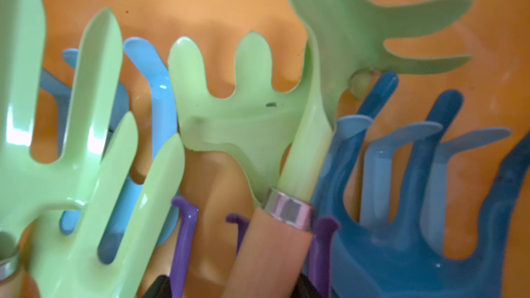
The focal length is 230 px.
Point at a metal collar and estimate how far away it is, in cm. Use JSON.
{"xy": [289, 208], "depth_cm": 7.3}
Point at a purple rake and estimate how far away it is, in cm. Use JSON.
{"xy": [177, 294], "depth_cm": 10.4}
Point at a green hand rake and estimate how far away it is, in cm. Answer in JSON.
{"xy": [361, 19], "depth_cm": 9.0}
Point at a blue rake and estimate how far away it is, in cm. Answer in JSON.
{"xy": [414, 289], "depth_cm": 9.7}
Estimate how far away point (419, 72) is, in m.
0.110
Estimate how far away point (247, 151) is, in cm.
10.7
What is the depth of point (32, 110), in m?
0.092
